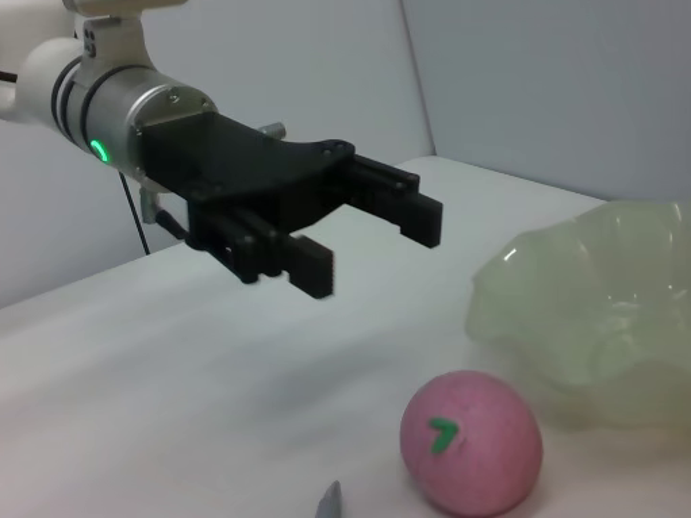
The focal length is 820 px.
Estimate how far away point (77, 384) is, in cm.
62.3
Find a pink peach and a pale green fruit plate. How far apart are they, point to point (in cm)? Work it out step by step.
Pink peach: pixel (473, 440), depth ~ 37.5 cm
Pale green fruit plate: pixel (607, 288), depth ~ 53.2 cm
Difference across the image ~ 12.7 cm
Depth difference = 53.2 - 37.5 = 15.7 cm
Straight-line distance = sqrt(difference across the image**2 + depth difference**2) = sqrt(12.7**2 + 15.7**2) = 20.2 cm
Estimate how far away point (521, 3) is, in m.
0.737
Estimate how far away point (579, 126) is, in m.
0.723
